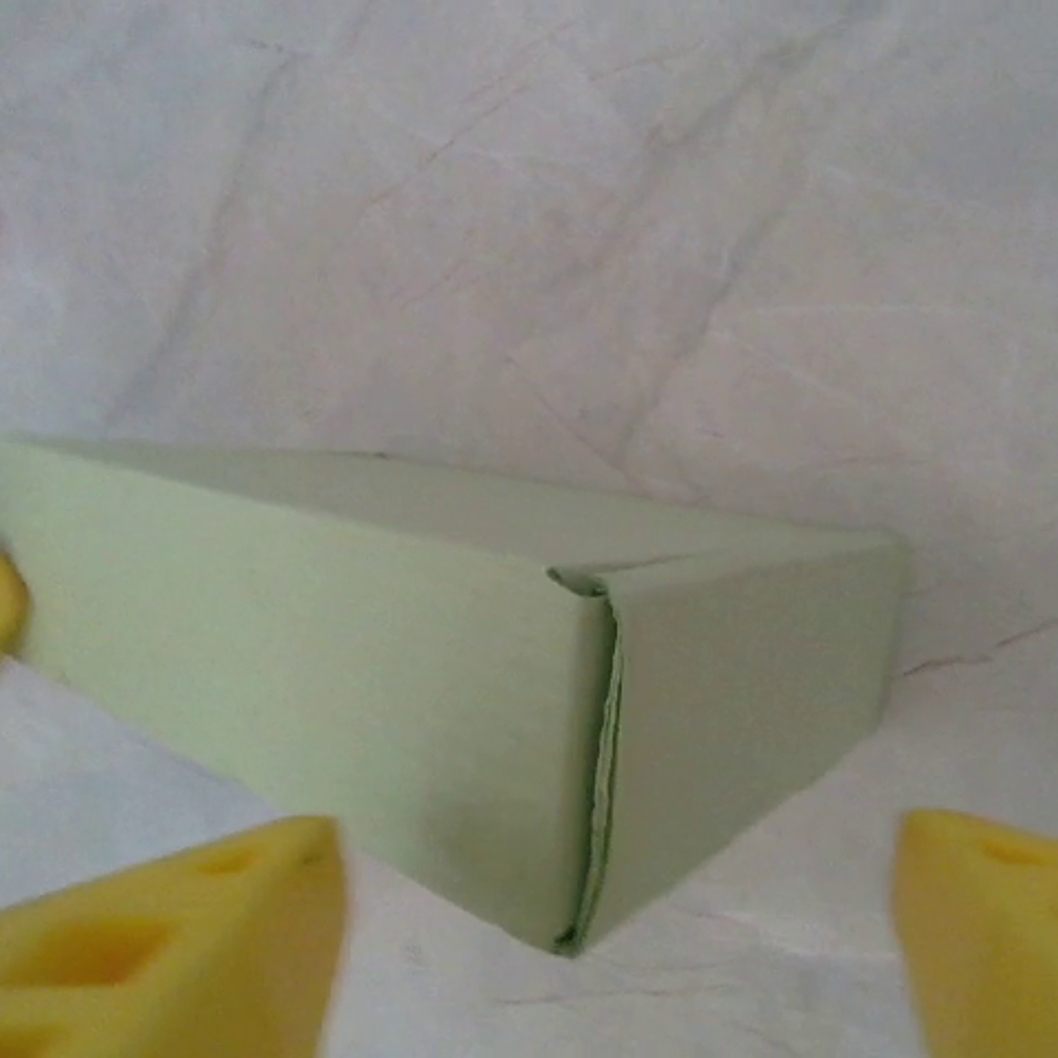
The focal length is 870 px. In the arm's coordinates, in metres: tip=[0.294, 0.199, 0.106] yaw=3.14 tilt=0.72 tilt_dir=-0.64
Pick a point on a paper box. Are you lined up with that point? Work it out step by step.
Paper box: pixel (541, 693)
Going straight down, the gripper lands at: (616, 858)
Error right in the image ≈ -0.003 m
Error up in the image ≈ 0.019 m
Image right, in the arm's axes = (cos(yaw), sin(yaw)) = (cos(3.14), sin(3.14)) = (-1.000, 0.002)
Image up, in the arm's axes = (-sin(yaw), cos(yaw)) = (-0.002, -1.000)
Move = error right · image right + error up · image up = -0.003 · (-1.000, 0.002) + 0.019 · (-0.002, -1.000) = (0.003, -0.019) m
New position = tip + move = (0.294, 0.199) + (0.003, -0.019) = (0.297, 0.180) m
Length of the move = √(0.003² + (-0.019)²) = 0.019 m
Lined up (within 0.02 m)? 0.019 < 0.02, so yes
